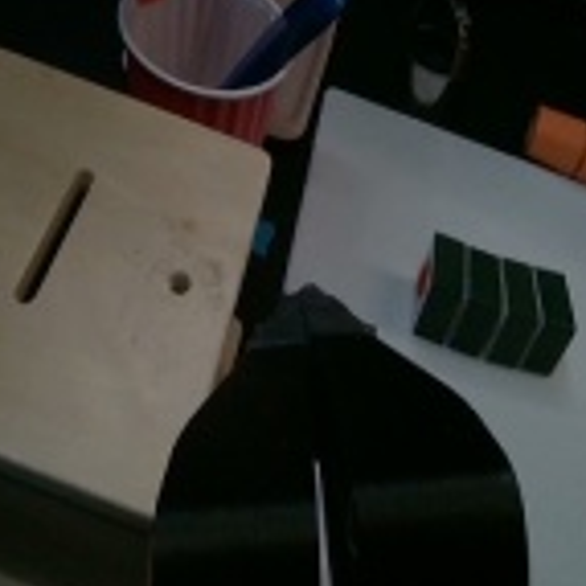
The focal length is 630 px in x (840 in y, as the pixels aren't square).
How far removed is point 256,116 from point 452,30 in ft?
0.892

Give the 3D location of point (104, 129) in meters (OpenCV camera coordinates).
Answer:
(-0.088, -0.057, 0.290)

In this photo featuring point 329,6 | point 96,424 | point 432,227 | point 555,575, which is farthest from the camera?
point 432,227

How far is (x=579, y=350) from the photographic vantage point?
43.1 cm

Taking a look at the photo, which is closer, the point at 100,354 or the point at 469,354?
the point at 100,354

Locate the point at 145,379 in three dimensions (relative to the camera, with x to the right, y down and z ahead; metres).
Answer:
(-0.053, 0.023, 0.229)

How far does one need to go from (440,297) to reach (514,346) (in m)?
0.054

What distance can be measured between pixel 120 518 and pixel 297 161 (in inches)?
11.79

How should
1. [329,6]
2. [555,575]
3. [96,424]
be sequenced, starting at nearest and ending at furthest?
[96,424]
[329,6]
[555,575]

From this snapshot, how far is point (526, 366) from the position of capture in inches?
15.94

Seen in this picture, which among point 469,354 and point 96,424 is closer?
point 96,424

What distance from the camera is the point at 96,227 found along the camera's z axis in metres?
0.259

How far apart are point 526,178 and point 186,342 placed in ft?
1.227

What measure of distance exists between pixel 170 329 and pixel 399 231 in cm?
25.0

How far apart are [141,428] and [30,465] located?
1.42 inches

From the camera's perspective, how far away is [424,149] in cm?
51.2

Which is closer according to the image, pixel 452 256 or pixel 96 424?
pixel 96 424

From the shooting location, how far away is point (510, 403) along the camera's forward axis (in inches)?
15.53

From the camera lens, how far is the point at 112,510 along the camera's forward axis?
20.9cm

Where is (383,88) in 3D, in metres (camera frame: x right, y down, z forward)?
(0.080, -0.136, 0.552)

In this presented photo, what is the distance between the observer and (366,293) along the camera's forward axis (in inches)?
16.38

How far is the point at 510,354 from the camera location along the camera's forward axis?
399mm

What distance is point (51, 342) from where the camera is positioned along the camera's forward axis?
0.752 ft
